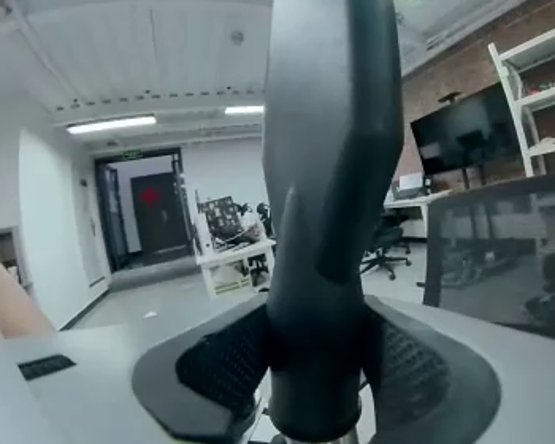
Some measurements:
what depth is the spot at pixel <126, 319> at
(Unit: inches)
120.5 inches

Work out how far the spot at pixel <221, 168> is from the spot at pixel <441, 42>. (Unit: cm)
482.8 centimetres

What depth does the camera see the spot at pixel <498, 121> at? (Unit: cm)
156.4 centimetres

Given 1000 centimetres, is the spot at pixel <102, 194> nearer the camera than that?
yes

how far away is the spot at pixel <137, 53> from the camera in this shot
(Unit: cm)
212.9 centimetres

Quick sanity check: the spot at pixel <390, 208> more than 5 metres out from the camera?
no

